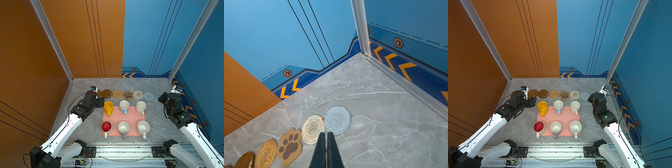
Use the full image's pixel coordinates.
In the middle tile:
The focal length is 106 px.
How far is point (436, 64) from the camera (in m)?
0.31
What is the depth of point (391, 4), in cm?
35.1
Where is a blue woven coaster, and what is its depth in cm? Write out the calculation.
Location: (337, 119)
Opposite edges: (325, 114), (349, 125)
Size in pixels = sqrt((349 - 325)^2 + (125 - 114)^2) = 26 px
True size ≈ 10.6 cm
Depth = focal length * true size / size in pixels = 106 * 10.6 / 26 = 43.2 cm
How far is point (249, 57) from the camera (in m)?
0.48
